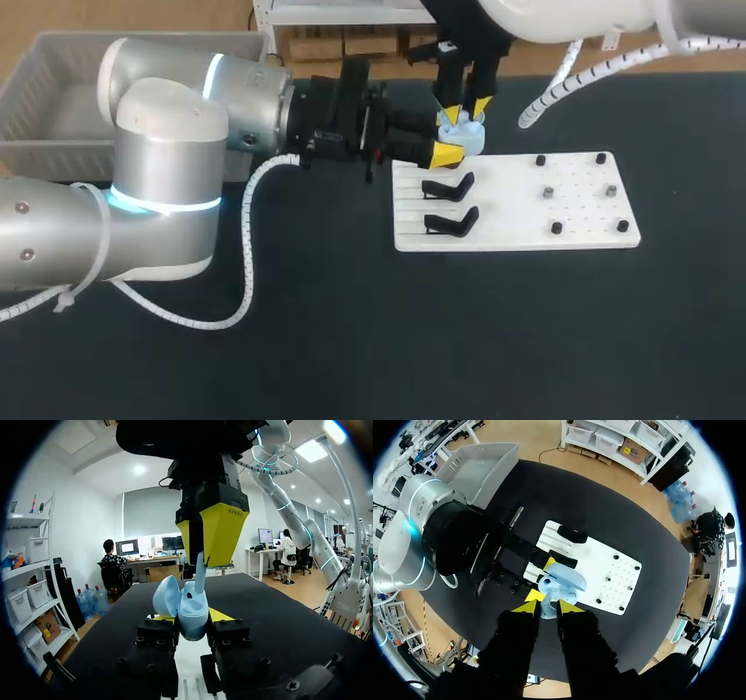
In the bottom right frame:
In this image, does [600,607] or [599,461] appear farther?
[599,461]

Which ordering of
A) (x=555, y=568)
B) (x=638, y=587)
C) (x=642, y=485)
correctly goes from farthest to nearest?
(x=642, y=485)
(x=638, y=587)
(x=555, y=568)

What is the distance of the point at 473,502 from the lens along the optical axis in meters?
0.236

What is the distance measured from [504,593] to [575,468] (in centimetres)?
141.6

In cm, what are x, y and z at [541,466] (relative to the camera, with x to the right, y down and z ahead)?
(-3.4, -29.0, 32.0)

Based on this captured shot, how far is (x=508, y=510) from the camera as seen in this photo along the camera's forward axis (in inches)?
12.20

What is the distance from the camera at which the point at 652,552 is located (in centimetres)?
29.7

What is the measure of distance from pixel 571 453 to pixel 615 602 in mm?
1651

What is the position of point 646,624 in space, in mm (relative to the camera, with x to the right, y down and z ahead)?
(326, 235, 280)

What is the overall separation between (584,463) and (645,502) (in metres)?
0.882

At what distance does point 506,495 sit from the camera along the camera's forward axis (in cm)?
31.3

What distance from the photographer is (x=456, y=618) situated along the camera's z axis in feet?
0.957

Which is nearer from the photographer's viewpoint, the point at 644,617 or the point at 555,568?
the point at 555,568

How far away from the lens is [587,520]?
306 mm

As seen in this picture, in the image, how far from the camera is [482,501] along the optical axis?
277 millimetres

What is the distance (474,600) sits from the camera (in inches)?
11.61

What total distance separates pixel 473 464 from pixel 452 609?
572 millimetres

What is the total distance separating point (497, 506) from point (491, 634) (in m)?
0.384

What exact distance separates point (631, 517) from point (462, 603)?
23.28 inches

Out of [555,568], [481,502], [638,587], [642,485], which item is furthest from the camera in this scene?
[642,485]

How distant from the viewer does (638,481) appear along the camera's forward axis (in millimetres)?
1092

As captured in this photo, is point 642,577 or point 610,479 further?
point 610,479

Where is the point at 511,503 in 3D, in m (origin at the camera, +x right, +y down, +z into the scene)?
(-0.115, -0.150, 0.311)
